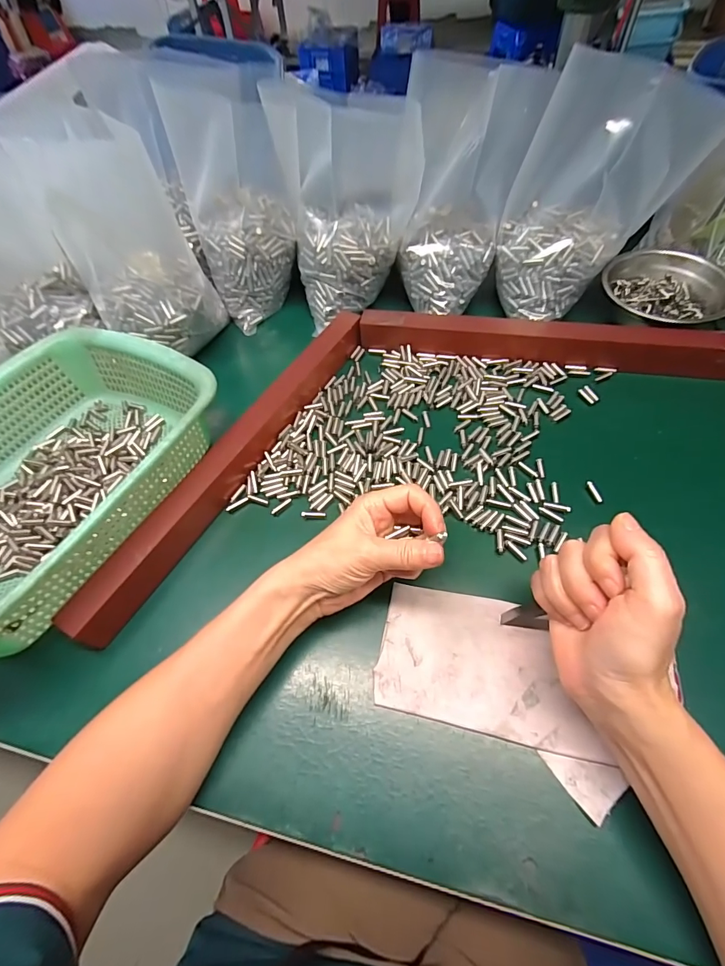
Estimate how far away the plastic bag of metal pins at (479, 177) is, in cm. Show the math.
Edges: (487, 57), (436, 315)
Actual span ~ 27.6 cm
Span in the image = sqrt((487 - 436)**2 + (315 - 57)**2) = 263 px
Focal length ~ 410 px
Distance from the camera = focal length * actual span / span in the image = 410 * 27.6 / 263 = 43.0 cm
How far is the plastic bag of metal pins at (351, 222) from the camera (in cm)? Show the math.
Edges: (263, 82), (318, 333)
Actual span ~ 28.5 cm
Span in the image = sqrt((318 - 263)**2 + (333 - 82)**2) = 257 px
Distance from the camera = focal length * actual span / span in the image = 410 * 28.5 / 257 = 45.5 cm
